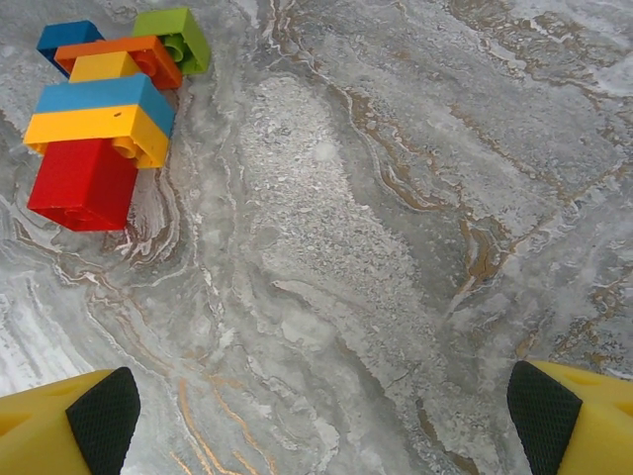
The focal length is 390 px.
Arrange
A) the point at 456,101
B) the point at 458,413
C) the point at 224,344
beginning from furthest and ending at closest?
1. the point at 456,101
2. the point at 224,344
3. the point at 458,413

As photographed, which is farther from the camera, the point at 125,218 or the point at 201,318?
the point at 125,218

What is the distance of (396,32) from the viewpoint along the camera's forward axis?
0.226m

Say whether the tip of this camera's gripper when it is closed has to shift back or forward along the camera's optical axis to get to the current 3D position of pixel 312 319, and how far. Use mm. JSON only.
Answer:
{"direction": "forward", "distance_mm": 81}

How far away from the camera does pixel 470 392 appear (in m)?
0.153

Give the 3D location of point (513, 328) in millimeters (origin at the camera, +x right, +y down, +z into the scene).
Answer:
(81, 37, 158)

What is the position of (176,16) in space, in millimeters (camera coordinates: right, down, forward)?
(-80, -125, 217)

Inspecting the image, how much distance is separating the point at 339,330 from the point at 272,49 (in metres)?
0.175

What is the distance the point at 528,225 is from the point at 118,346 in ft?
0.658

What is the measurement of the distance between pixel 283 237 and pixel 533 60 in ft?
0.530

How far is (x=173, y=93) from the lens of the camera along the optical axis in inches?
9.42

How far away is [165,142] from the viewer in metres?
0.219

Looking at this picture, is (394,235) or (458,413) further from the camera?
(394,235)

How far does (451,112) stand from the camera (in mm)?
200

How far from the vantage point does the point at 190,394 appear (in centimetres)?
17.2

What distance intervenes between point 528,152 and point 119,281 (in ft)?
0.703

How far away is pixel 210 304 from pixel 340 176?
0.297 feet

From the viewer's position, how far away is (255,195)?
20.3 cm

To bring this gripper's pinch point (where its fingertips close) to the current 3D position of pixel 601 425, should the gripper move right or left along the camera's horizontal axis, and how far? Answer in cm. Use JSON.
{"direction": "right", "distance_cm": 4.6}

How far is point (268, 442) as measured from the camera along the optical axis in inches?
6.26

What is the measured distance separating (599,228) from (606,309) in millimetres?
36

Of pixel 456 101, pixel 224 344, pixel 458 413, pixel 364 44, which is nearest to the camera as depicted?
pixel 458 413

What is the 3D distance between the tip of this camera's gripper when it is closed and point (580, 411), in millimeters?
52

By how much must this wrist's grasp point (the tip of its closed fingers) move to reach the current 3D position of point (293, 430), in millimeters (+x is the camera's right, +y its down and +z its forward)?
(-11, 44, 66)

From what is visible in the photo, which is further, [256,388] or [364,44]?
[364,44]

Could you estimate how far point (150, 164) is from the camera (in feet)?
0.704

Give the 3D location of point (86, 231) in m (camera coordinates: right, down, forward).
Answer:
(-0.124, -0.004, 0.206)
